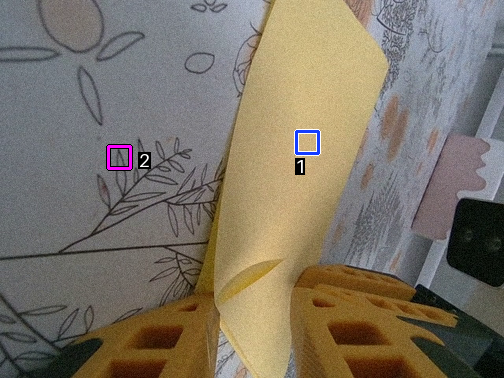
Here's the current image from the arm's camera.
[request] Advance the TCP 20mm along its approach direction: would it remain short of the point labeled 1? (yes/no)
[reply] Yes.
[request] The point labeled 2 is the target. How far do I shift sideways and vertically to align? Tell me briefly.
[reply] About 26mm to the left and 52mm up.
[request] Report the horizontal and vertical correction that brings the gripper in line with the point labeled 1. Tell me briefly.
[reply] Correction is 20mm to the right and 38mm up.
